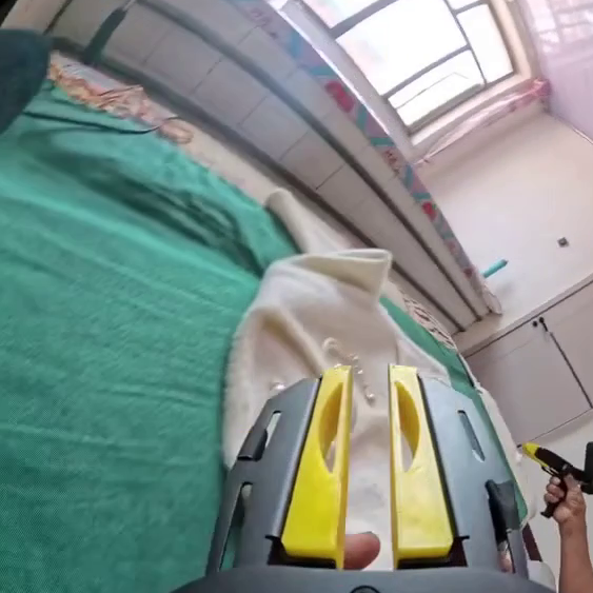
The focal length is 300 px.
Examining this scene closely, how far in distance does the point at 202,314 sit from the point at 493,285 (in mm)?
2824

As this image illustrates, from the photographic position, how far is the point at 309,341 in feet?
1.218

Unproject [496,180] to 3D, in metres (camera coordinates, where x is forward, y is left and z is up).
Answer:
(2.776, -2.091, 1.447)

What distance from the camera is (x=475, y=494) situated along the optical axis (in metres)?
0.053

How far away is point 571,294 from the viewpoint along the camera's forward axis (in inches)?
72.56

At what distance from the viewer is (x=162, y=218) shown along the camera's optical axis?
37.5 centimetres

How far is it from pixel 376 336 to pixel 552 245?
2.773 meters

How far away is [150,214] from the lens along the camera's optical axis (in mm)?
365

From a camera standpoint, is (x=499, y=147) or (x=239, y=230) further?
(x=499, y=147)

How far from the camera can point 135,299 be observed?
27.1cm

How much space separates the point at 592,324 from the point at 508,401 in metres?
1.025

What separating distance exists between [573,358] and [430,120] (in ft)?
9.671

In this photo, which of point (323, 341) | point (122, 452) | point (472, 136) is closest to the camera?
point (122, 452)

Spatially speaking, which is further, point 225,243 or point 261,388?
point 225,243

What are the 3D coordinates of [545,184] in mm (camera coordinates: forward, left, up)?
(2360, -2446, 1385)

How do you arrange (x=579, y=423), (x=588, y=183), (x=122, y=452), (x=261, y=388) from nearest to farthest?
(x=122, y=452) < (x=261, y=388) < (x=579, y=423) < (x=588, y=183)

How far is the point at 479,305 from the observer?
218.7 cm

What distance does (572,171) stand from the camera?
7.160 feet

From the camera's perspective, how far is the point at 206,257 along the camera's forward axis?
39.5 cm

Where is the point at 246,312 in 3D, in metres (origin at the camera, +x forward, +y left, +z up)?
(0.338, 0.055, -0.016)

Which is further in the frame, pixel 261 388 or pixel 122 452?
pixel 261 388

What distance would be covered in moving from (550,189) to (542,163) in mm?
395

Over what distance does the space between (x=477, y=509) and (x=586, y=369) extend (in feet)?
8.943
